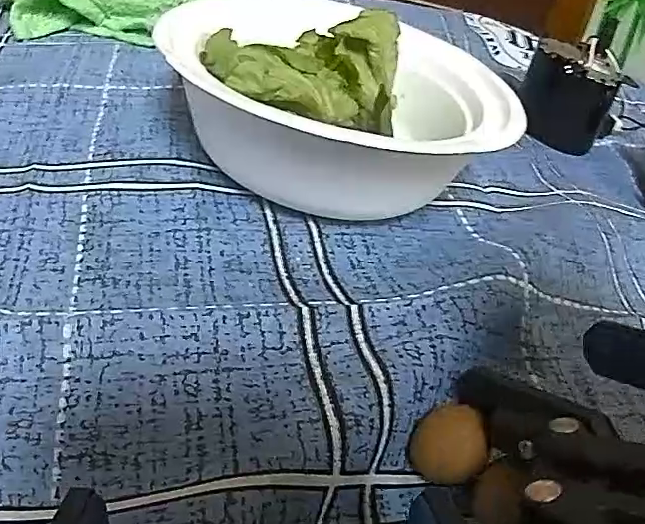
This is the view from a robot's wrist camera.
Distance of the white bowl at (297, 163) from the lens?
(A) 208 mm (B) 146 mm (C) 102 mm (D) 71 mm
(A)
Compute the depth of the point at (311, 97) in camera coordinates.
(A) 106 mm (B) 225 mm (C) 50 mm (D) 478 mm
(B)
Which is further off, the point at (282, 326) or the point at (54, 491)?
(A) the point at (282, 326) (B) the point at (54, 491)
(A)
Estimate how far from the lens the point at (289, 312) is.
(A) 349 mm (B) 103 mm (C) 190 mm
(C)
What's the camera depth reading for the point at (305, 218)?
(A) 123 mm (B) 236 mm
(B)
Is the point at (332, 462) more remote from the camera than the point at (506, 322)?
(A) Yes (B) No
(B)
